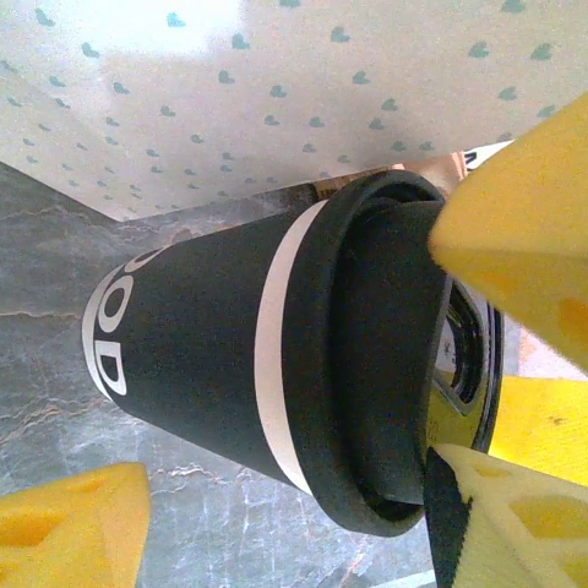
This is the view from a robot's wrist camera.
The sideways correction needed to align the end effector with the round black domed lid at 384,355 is 1.8 cm to the right.
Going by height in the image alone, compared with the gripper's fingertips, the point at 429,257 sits higher.
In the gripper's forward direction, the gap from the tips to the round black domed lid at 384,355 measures 0.6 cm.
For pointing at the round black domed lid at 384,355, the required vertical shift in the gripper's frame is up.
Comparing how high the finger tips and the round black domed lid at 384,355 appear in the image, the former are lower.
